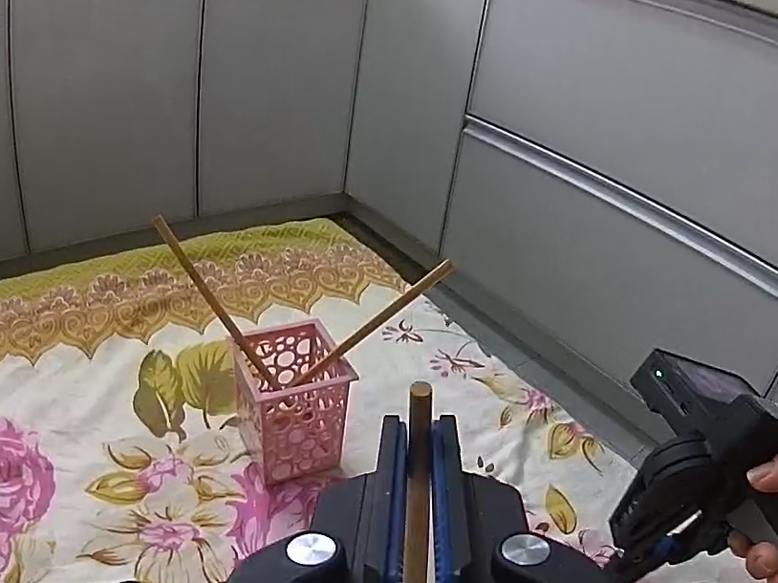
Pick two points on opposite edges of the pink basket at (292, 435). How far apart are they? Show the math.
Physical span ≈ 12.0 cm
Edge pixels: (284, 325), (312, 472)
Span in the image = √((312 - 284)² + (472 - 325)²) = 150 px
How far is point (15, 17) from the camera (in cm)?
80.4
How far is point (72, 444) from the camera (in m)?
0.421
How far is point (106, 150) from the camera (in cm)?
107.0
